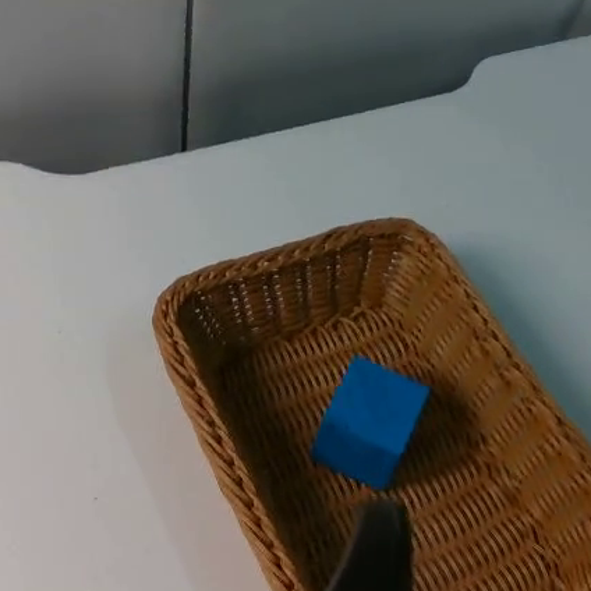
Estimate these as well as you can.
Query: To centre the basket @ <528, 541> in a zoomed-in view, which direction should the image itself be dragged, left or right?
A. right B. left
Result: B.
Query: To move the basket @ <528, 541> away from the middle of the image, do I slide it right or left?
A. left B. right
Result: B.
